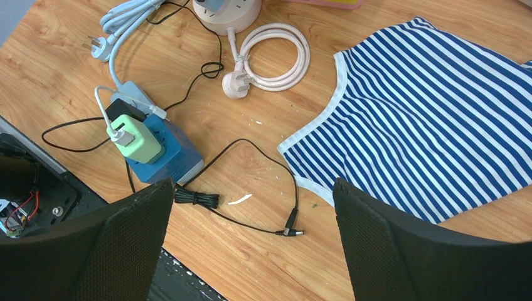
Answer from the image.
(1) Which side edge of the image, left or right, would the green charger reach first if pushed sideways along the shortest route out? Answer in JSON.
Solution: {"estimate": "left"}
(2) Keeping the green charger visible while masking the plug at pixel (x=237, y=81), from which side of the image should a card slide in: left or right? Answer in JSON.
Solution: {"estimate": "right"}
